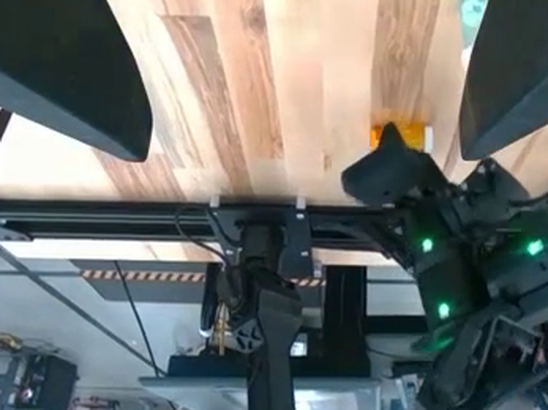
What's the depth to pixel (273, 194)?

25.6 in

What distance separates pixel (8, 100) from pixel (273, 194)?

22.4 in

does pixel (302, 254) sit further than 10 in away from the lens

Yes

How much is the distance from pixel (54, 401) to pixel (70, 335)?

32.3 in

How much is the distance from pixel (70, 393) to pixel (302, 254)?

191.7 in

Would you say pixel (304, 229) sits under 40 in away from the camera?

Yes

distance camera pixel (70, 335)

171.6 in

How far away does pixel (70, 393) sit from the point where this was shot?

193.0 in

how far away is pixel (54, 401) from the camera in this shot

186.1 in

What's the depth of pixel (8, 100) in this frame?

3.3 in

